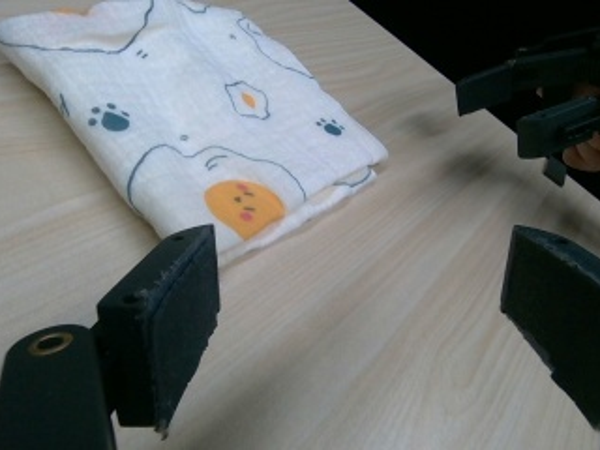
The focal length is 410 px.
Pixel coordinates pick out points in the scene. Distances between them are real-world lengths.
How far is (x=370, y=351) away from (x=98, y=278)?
10.8cm

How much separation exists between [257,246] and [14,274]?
8.5cm

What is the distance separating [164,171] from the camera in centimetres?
16.4

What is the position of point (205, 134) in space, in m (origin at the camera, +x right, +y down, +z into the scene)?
(-0.045, -0.043, 0.197)

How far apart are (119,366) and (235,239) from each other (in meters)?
0.103

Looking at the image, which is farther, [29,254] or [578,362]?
[29,254]

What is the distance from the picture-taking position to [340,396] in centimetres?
15.1

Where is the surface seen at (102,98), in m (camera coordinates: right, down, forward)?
(-0.080, -0.052, 0.171)

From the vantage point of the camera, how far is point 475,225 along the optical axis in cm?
25.8

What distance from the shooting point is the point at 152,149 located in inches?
6.59

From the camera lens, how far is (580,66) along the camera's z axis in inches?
9.81

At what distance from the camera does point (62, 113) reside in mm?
169

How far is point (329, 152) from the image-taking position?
0.223 m

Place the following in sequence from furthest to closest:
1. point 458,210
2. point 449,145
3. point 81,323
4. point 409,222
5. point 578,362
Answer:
point 449,145 > point 458,210 > point 409,222 > point 81,323 > point 578,362

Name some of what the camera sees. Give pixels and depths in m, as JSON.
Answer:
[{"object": "folded cloth", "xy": [195, 113], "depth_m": 0.200}]

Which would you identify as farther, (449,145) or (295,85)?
(449,145)

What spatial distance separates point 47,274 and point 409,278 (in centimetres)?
15.4

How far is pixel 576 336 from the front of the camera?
0.236 ft
